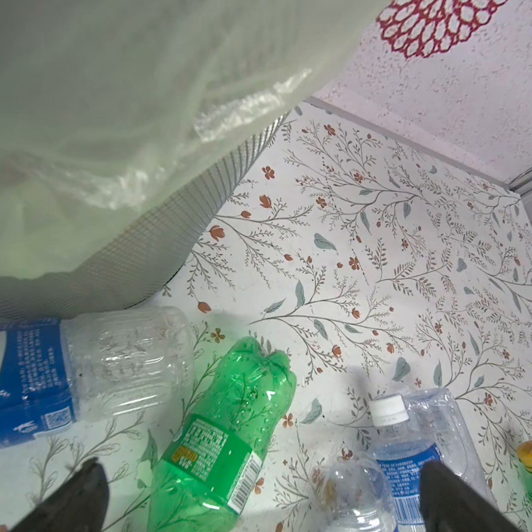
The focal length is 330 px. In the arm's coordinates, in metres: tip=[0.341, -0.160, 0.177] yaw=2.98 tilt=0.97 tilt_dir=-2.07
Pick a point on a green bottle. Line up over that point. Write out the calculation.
Green bottle: pixel (227, 434)
Spot straight below the gripper: (183, 464)
Offset right in the image ≈ 0.024 m
Offset up in the image ≈ 0.015 m
Image right, in the arm's axes = (cos(yaw), sin(yaw)) = (cos(2.98), sin(2.98)) = (-0.987, 0.161)
Image up, in the arm's axes = (-sin(yaw), cos(yaw)) = (-0.161, -0.987)
Move = offset right × image right + offset up × image up = 0.024 × (-0.987, 0.161) + 0.015 × (-0.161, -0.987) = (-0.026, -0.011) m
New position = tip + move = (0.341, -0.160) + (-0.026, -0.011) = (0.315, -0.171) m
Length of the move = √((-0.026)² + (-0.011)²) = 0.028 m
Lined up before moving (within 0.02 m)? 0.028 ≥ 0.02, so no
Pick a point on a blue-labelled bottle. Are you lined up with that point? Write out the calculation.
Blue-labelled bottle: pixel (28, 377)
Spot straight below the gripper: (183, 464)
Offset right in the image ≈ -0.083 m
Offset up in the image ≈ 0.038 m
Image right, in the arm's axes = (cos(yaw), sin(yaw)) = (cos(2.98), sin(2.98)) = (-0.987, 0.161)
Image up, in the arm's axes = (-sin(yaw), cos(yaw)) = (-0.161, -0.987)
Move = offset right × image right + offset up × image up = -0.083 × (-0.987, 0.161) + 0.038 × (-0.161, -0.987) = (0.076, -0.051) m
New position = tip + move = (0.341, -0.160) + (0.076, -0.051) = (0.417, -0.211) m
Length of the move = √(0.076² + (-0.051)²) = 0.092 m
Lined up (within 0.02 m)? 0.092 ≥ 0.02, so no
